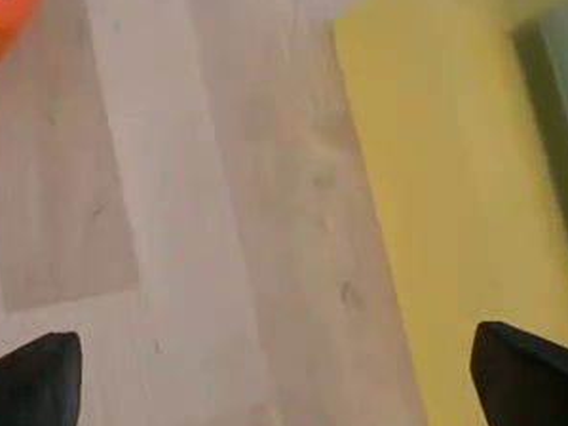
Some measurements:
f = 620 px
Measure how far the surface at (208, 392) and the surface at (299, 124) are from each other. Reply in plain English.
Looks like 12.7cm.
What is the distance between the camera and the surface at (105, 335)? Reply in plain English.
Depth: 19.6cm.
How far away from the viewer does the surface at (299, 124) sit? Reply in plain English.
The surface at (299, 124) sits about 28.1cm away.
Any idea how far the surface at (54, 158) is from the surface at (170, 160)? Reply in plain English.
My estimate is 4.5cm.
